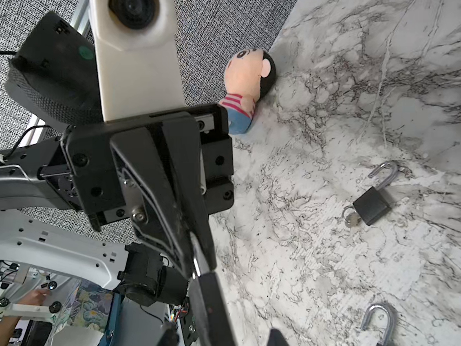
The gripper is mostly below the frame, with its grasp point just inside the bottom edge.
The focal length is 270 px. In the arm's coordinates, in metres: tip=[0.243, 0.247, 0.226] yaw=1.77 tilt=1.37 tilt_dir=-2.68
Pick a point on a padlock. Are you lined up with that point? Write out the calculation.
Padlock: pixel (211, 322)
Where the gripper would land if lowered straight down: (220, 344)
Gap right in the image ≈ 0.003 m
Gap up in the image ≈ 0.005 m
Image right, in the arm's axes = (cos(yaw), sin(yaw)) = (cos(1.77), sin(1.77)) = (-0.198, 0.980)
Image up, in the arm's axes = (-sin(yaw), cos(yaw)) = (-0.980, -0.198)
Move = gap right × image right + gap up × image up = 0.003 × (-0.198, 0.980) + 0.005 × (-0.980, -0.198) = (-0.005, 0.002) m
Goal = tip + move = (0.243, 0.247) + (-0.005, 0.002) = (0.238, 0.249) m
Length of the move = √((-0.005)² + 0.002²) = 0.005 m
Lined up (within 0.02 m)? 0.005 < 0.02, so yes
